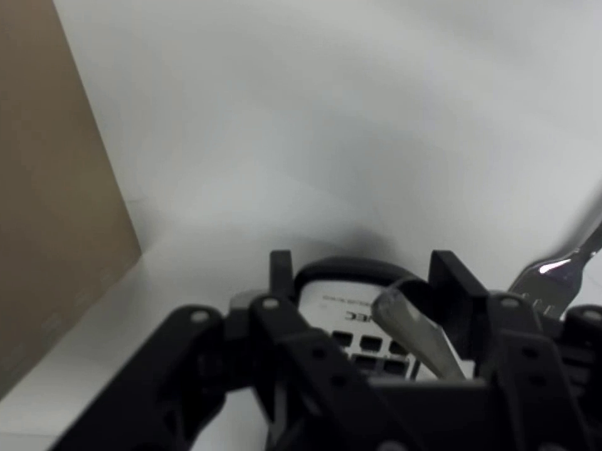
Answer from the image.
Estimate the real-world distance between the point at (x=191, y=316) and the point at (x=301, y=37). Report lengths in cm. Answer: Around 12.2 cm, point to point.
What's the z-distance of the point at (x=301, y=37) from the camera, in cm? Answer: 18.3 cm.
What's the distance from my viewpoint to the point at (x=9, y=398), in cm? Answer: Roughly 24.4 cm from the viewpoint.
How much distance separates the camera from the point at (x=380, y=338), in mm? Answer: I'd estimate 183 mm.
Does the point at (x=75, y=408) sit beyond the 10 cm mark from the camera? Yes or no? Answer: yes
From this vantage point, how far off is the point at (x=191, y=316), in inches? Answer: It's 4.5 in away.
